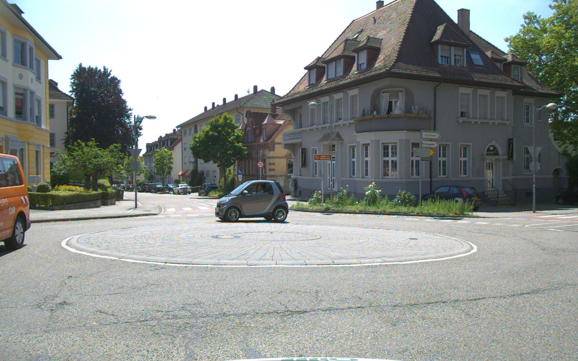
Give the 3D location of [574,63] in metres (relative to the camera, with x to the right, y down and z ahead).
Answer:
(22.86, -8.82, 39.57)

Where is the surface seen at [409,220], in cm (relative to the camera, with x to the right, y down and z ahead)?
(484, 170, 2033)

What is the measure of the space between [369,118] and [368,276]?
25583mm

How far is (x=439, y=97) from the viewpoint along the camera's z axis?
33.3m

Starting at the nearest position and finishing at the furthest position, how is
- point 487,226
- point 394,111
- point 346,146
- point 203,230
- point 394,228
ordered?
point 203,230, point 394,228, point 487,226, point 394,111, point 346,146

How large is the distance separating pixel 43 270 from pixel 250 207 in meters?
10.8

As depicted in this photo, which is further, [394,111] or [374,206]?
[394,111]

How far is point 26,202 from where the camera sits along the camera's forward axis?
10.5 m

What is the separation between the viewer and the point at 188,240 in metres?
11.5

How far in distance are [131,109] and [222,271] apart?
165 feet

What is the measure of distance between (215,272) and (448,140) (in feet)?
95.2

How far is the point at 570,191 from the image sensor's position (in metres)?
38.6

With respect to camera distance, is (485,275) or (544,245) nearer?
(485,275)

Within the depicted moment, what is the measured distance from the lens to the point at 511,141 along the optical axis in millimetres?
36069

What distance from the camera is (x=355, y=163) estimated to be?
35335mm

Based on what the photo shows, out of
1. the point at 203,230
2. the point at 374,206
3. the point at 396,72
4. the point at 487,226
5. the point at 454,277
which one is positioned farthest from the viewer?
the point at 396,72

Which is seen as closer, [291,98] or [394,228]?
[394,228]

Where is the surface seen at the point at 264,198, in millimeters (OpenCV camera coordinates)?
(-1117, 773, 18599)

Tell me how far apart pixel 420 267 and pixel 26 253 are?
24.8 ft

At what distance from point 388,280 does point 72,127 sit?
51.9 m

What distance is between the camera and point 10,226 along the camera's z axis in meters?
9.61

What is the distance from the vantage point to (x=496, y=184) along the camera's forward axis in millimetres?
36266

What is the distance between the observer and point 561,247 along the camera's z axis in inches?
449
